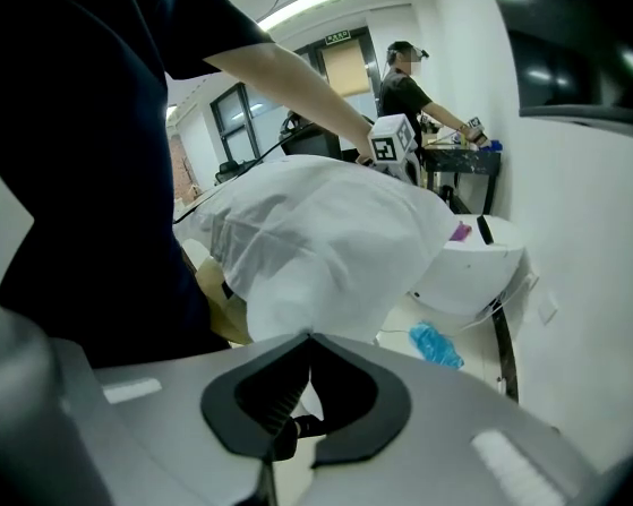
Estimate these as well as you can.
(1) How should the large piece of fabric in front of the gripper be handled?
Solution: It should be grasped gently by an edge and lifted slowly so that it does not snag or tear.
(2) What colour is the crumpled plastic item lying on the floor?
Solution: The crumpled plastic item on the floor is blue.
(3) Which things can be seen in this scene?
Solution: Two people, fabric, a marker cube, a table, a wall-mounted screen and a gripper.
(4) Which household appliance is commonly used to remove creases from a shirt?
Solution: A clothes iron.
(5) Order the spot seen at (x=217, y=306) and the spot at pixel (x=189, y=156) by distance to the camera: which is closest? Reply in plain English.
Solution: The spot seen at (x=217, y=306), by the look of it.
